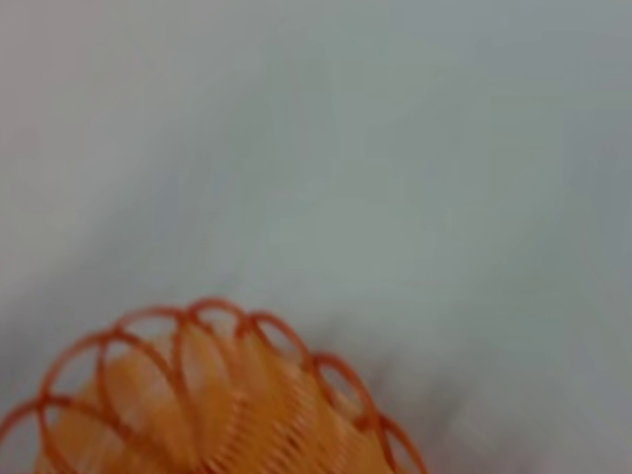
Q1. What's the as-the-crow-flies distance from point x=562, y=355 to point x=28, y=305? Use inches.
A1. Approximately 10 in

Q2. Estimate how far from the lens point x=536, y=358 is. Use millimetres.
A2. Approximately 317 mm

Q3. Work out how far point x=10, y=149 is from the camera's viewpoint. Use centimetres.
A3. Approximately 50 cm

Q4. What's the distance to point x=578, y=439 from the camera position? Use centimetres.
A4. Approximately 30 cm

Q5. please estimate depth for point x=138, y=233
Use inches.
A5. Approximately 17 in

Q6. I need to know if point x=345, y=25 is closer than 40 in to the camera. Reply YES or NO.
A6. YES

